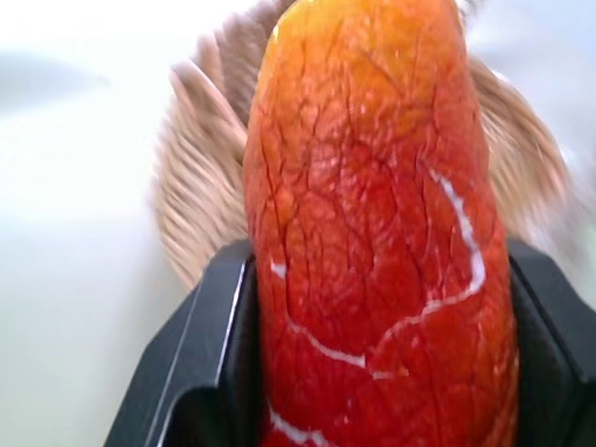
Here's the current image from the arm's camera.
the point at 286,48 to the point at 401,41 straight line (centimeters): 1.8
red-orange mango pixel: 379,249
